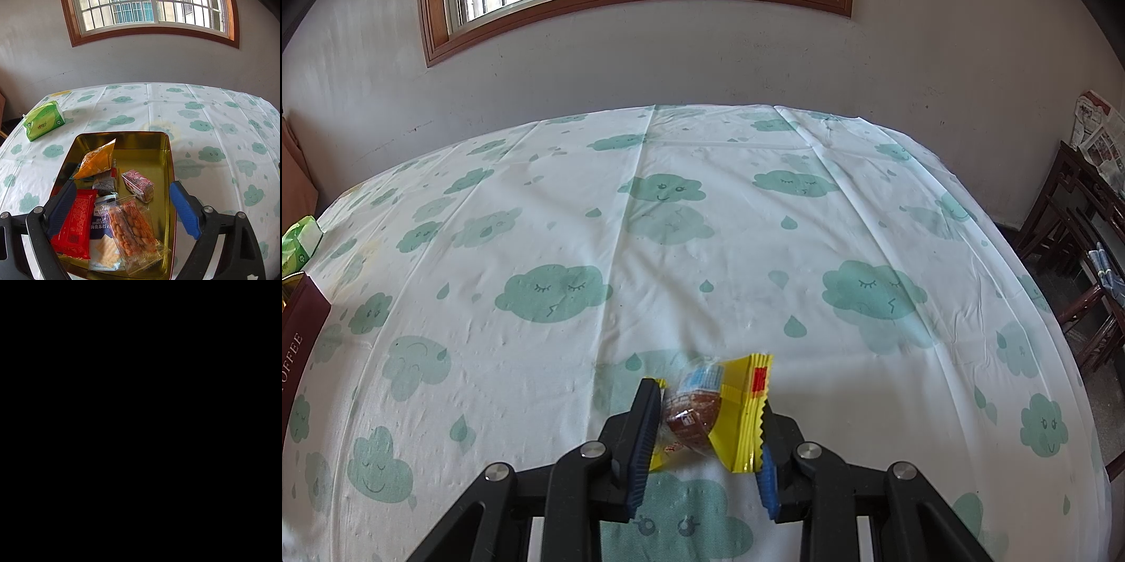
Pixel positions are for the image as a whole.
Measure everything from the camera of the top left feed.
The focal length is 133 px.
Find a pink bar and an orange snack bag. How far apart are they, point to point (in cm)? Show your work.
Pink bar: at (138, 185), depth ≈ 17.8 cm
Orange snack bag: at (97, 160), depth ≈ 19.8 cm
Difference across the image ≈ 6.7 cm
Depth difference = 19.8 - 17.8 = 2.0 cm
Total distance = √(difference across the image² + depth difference²) = √(6.7² + 2.0²) = 7.0 cm
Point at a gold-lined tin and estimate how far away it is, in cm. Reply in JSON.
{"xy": [145, 139], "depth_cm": 24.2}
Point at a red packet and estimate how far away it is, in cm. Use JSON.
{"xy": [74, 222], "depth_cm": 15.4}
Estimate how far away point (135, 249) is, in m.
0.117
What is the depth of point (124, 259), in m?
0.115
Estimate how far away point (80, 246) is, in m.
0.129
